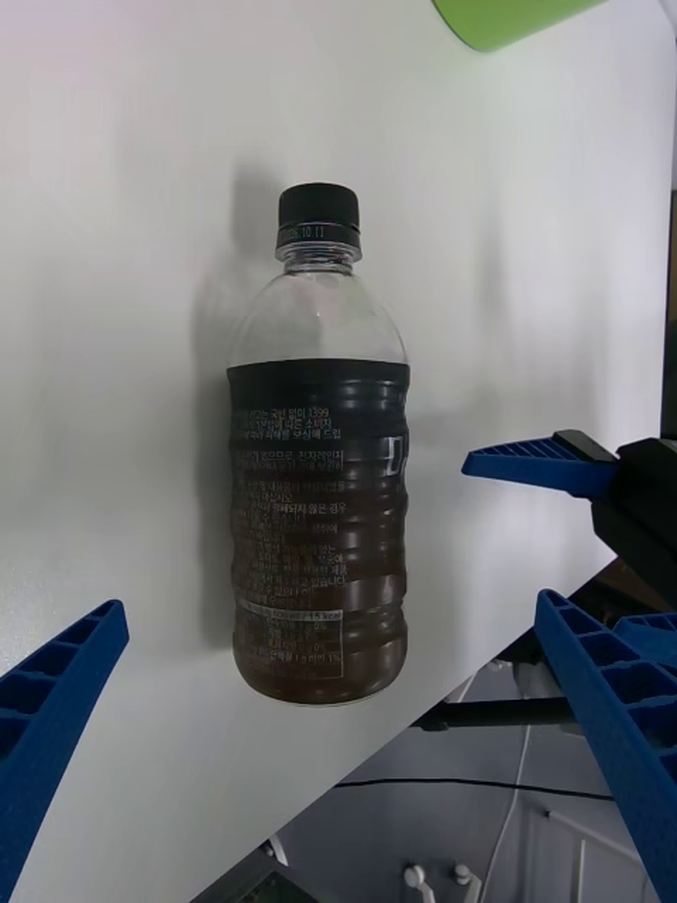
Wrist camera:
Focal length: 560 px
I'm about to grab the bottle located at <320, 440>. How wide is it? about 0.064 m
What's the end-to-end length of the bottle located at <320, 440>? about 0.182 m
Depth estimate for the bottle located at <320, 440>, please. about 0.182 m
